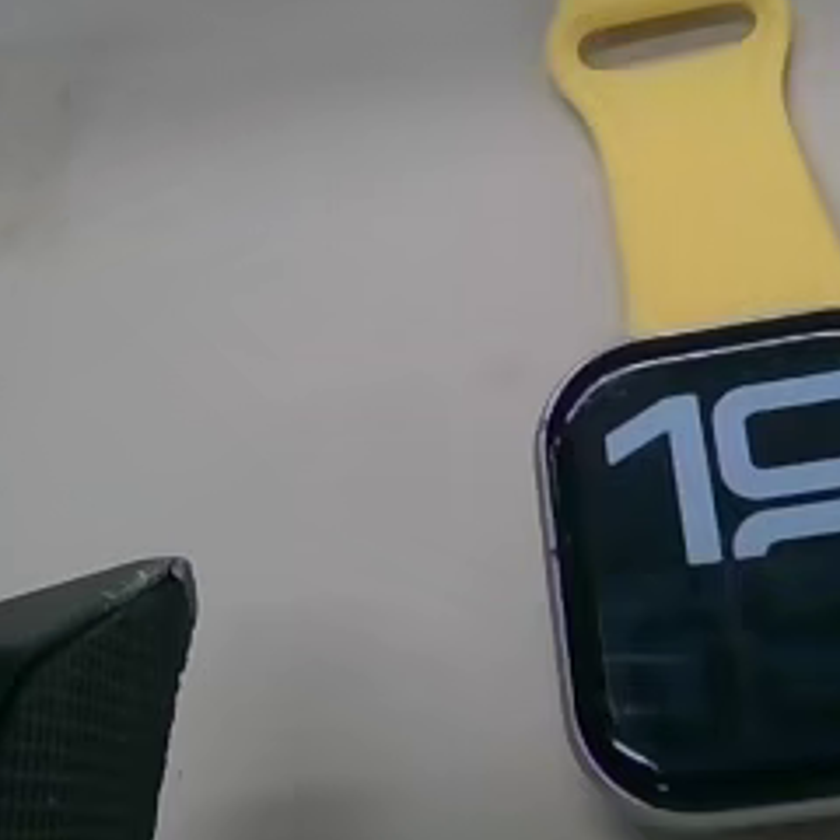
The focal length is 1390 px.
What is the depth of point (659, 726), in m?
0.097
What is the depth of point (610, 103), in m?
0.151
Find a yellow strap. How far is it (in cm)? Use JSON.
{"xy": [715, 201], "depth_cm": 13.9}
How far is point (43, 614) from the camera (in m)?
0.085
